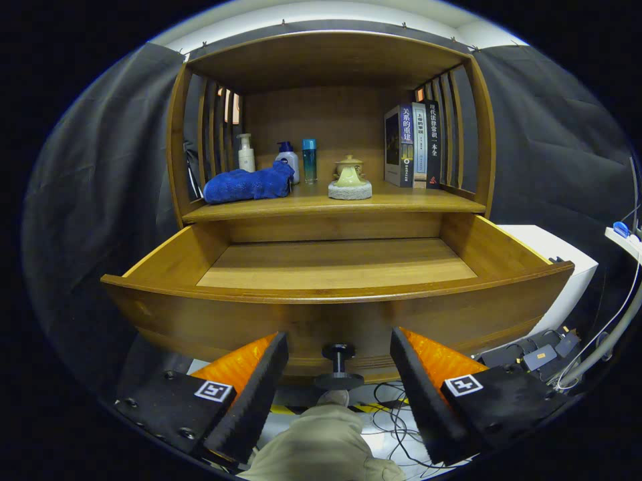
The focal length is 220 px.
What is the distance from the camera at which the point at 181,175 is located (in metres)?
0.312

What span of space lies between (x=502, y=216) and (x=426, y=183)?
2.781ft

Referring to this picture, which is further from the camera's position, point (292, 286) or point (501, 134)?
point (501, 134)

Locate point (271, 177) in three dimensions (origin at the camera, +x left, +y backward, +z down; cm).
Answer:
(9.0, -37.7, -13.2)

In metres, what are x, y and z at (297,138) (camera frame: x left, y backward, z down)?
(0.075, -0.581, -0.346)

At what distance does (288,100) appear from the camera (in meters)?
0.523

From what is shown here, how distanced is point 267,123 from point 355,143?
275 millimetres

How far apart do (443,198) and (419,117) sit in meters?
0.237

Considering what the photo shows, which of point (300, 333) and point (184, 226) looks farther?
point (184, 226)

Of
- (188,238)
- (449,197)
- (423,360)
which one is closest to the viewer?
(423,360)

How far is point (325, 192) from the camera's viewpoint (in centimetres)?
42.8

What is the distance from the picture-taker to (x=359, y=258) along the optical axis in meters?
0.403

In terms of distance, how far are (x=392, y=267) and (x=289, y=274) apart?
178mm

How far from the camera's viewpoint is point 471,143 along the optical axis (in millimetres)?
731

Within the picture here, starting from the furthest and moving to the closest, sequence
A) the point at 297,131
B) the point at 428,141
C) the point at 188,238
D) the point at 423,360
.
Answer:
the point at 297,131
the point at 428,141
the point at 188,238
the point at 423,360

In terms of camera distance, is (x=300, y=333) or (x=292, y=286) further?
(x=292, y=286)

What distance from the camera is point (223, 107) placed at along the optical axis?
0.401 meters

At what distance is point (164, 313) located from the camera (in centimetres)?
14.7

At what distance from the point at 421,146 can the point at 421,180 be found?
94mm

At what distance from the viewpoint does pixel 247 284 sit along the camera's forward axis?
340 mm

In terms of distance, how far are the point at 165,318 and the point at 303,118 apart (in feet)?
2.105

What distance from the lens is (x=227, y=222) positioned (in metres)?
0.460

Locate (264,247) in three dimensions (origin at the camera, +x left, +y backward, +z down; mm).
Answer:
(123, -464, 17)
